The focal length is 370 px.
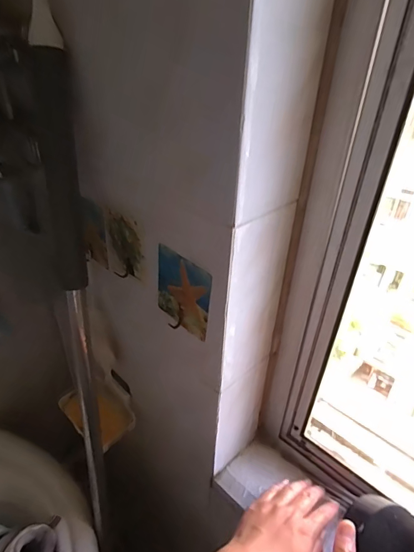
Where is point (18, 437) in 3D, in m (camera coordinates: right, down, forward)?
(-0.387, 0.332, 0.726)

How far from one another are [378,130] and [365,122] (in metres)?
0.01

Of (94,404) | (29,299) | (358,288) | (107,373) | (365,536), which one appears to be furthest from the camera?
(358,288)

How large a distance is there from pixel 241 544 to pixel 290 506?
8.3 cm

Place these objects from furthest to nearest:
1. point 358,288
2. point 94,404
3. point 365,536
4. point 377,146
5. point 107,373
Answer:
1. point 358,288
2. point 107,373
3. point 94,404
4. point 365,536
5. point 377,146

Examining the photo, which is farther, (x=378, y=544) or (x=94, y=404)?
(x=94, y=404)

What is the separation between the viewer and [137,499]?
597 millimetres

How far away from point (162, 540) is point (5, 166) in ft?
2.05

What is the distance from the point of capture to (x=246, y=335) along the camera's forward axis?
405mm

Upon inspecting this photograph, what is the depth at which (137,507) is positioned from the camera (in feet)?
1.95

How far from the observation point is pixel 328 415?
2.228ft

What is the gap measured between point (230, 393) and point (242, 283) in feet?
0.50

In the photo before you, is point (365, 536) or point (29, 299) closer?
point (365, 536)

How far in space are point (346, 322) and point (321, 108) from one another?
0.63 meters

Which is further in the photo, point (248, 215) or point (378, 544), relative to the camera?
point (378, 544)

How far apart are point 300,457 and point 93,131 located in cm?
49.4

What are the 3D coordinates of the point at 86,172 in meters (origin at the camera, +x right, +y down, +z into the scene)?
(-0.131, -0.111, 0.412)

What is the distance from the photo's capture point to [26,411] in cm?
72.5

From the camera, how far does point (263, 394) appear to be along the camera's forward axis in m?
0.53

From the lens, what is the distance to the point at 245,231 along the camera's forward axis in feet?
1.06

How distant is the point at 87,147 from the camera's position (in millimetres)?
404

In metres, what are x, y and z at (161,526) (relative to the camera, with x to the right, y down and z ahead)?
(-0.074, 0.414, 0.581)

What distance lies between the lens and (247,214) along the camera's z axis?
0.32 m
